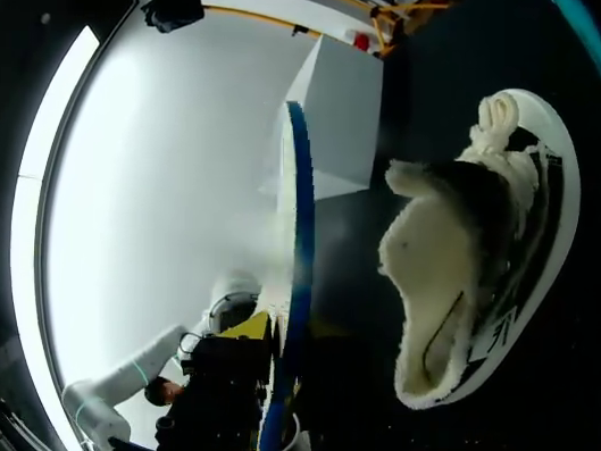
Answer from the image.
The depth at pixel <211, 280> is 150 centimeters.
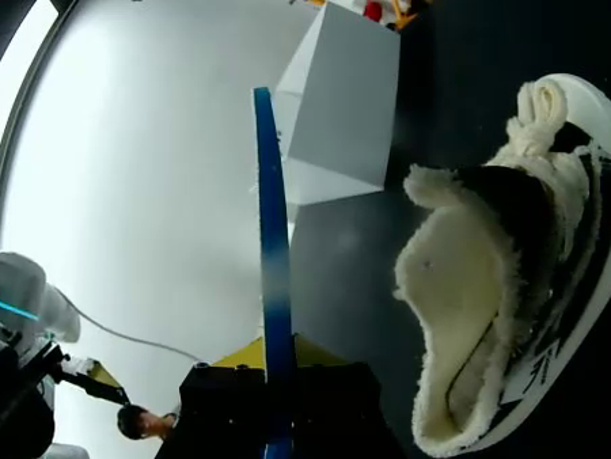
The depth at the thin blue sheet at <269, 251> is 9 centimeters.
